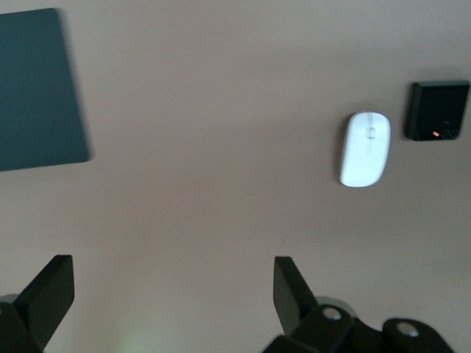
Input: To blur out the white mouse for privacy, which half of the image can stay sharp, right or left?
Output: left
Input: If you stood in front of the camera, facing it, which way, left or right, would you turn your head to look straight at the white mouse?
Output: left
